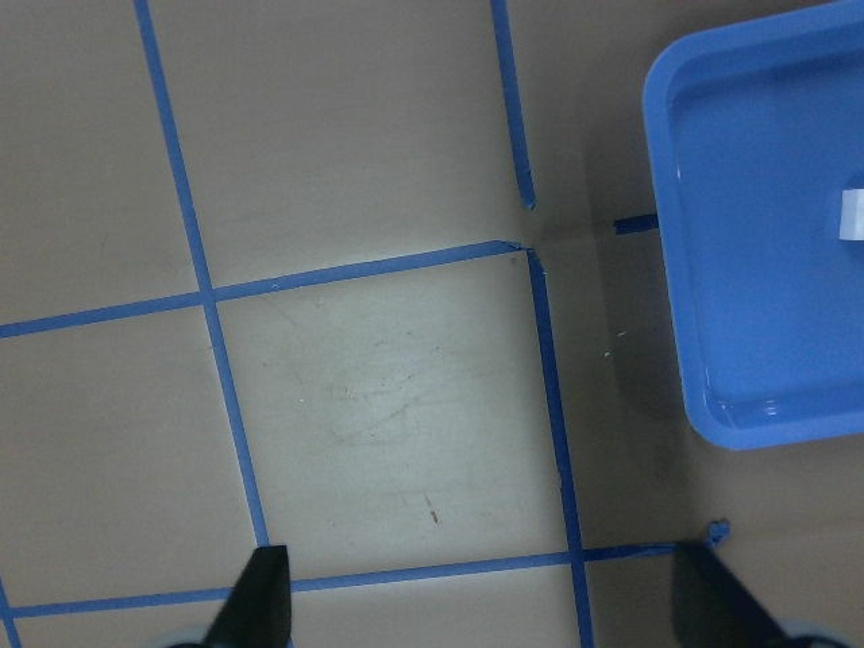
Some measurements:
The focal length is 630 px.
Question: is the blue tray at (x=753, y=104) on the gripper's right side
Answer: yes

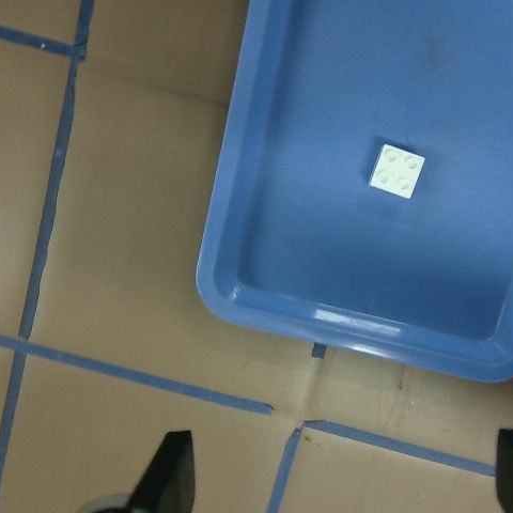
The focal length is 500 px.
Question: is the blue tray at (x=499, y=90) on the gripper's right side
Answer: yes

